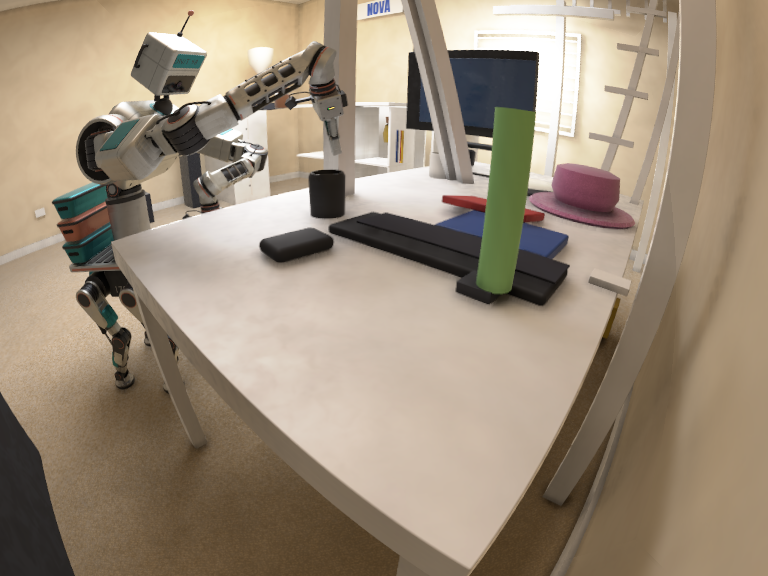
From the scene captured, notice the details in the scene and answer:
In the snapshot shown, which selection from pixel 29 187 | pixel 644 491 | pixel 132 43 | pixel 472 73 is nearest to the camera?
pixel 644 491

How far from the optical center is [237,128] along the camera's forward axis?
3593 millimetres

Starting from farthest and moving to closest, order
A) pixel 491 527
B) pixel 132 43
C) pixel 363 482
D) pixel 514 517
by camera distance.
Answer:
pixel 132 43 → pixel 514 517 → pixel 363 482 → pixel 491 527

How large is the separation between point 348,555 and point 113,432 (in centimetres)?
98.3

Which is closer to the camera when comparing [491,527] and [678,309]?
[491,527]

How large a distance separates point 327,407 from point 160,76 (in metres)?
1.127

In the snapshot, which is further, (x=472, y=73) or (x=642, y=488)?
(x=472, y=73)

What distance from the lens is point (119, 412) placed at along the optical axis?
1.170m

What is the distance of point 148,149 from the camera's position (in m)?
0.708

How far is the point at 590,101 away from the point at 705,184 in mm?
2294

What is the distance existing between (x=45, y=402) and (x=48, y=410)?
2.80 inches

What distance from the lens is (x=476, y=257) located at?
634mm

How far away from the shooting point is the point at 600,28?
222.2 cm

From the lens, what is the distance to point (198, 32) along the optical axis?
3.376 meters

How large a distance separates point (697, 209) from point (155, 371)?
221.3 centimetres

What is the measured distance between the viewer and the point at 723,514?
19.2 cm

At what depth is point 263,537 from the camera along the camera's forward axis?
0.833 m

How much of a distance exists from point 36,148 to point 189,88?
3373 millimetres

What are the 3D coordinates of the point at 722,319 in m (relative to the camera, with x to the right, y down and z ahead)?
(0.553, 0.051, 0.428)

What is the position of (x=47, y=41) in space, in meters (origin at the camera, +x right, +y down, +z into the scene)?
(-3.464, -2.537, 2.071)

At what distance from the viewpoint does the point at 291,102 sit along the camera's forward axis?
81.0cm

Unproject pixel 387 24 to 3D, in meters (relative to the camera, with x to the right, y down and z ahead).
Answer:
(0.040, -3.013, 3.516)

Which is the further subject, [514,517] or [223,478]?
[223,478]
